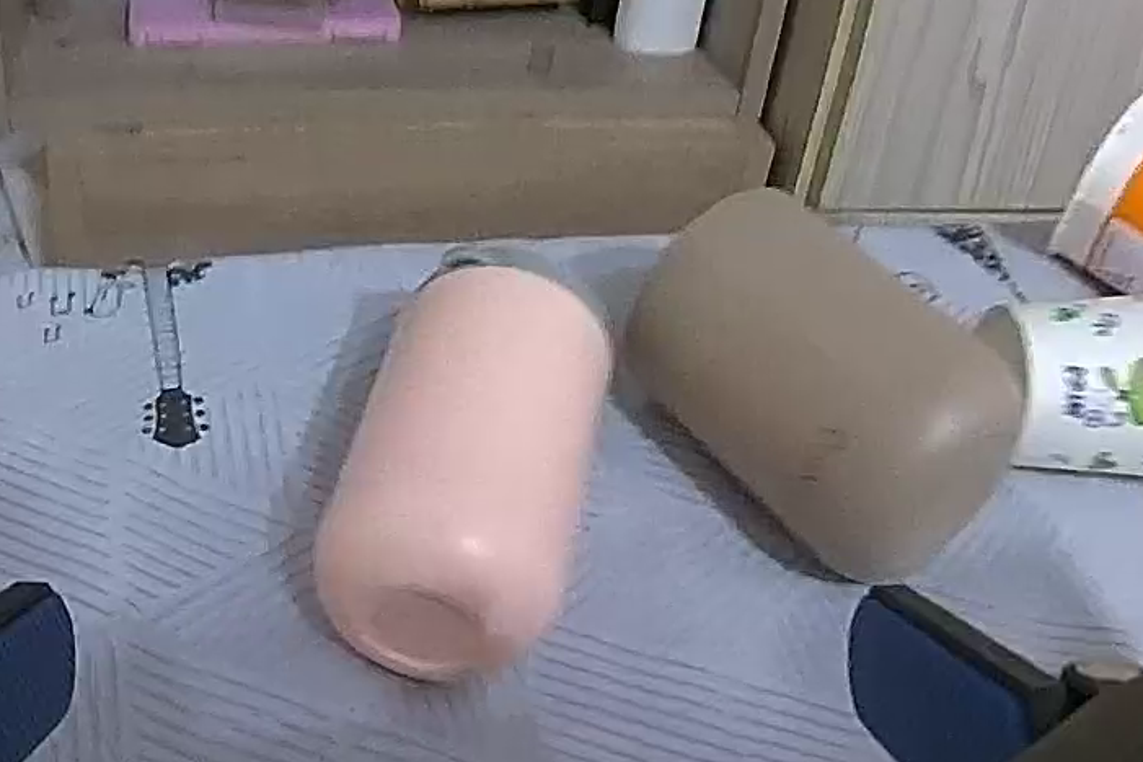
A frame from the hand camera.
Find the true width of the pink cup. -> From the image, the width of the pink cup is estimated at 5.8 centimeters.
What distance is the pink cup from the camera at? -> The estimated depth of the pink cup from the camera is 26.8 centimeters.
Tell me the distance from the viewpoint to the grey patterned cloth. -> From the lens, the grey patterned cloth is about 34.8 centimeters away.
